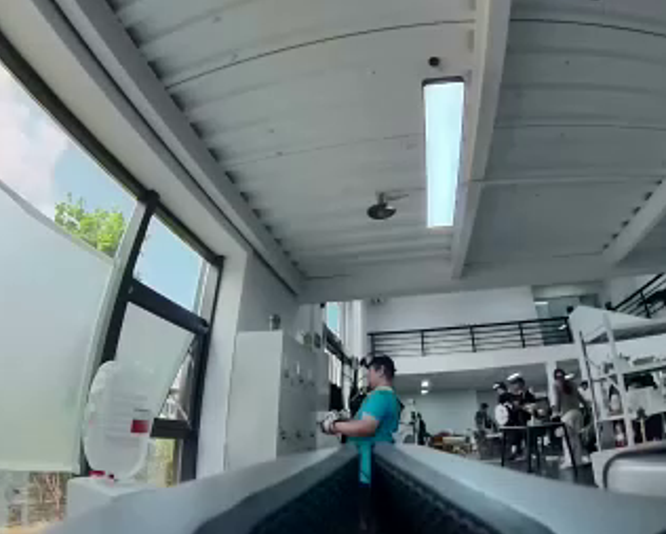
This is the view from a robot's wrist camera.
**Could you check which is nearer to the camera, pixel column 603, row 138 or pixel column 342, row 283?**
Pixel column 603, row 138

**Could you check which is nearer to the camera, pixel column 317, row 309 or the teal shirt at column 367, row 421?**
The teal shirt at column 367, row 421

**Could you check which is nearer to the camera, pixel column 574, row 125 or pixel column 323, row 197?**
Pixel column 574, row 125

**Could you check which is nearer to the camera, pixel column 504, row 64 or pixel column 378, row 311?**
Pixel column 504, row 64

**Report the point-to-point distance between the teal shirt at column 367, row 421 and pixel column 504, row 64.**
2.29 meters

**What distance is there between pixel column 323, row 197 and pixel column 342, row 283?**
1.38 meters

